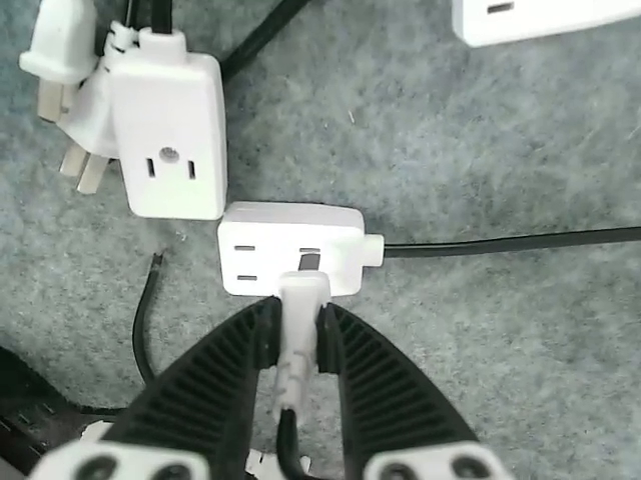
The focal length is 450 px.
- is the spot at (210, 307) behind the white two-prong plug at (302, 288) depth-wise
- Yep
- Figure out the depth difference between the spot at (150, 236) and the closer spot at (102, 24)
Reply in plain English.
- Depth-wise, the spot at (150, 236) exceeds the spot at (102, 24) by 34 mm.
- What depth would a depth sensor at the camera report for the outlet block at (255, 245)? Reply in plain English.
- The range from the camera to the outlet block at (255, 245) is 152 mm.
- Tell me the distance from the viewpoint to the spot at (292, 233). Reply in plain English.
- The spot at (292, 233) lies at roughly 150 mm from the camera.
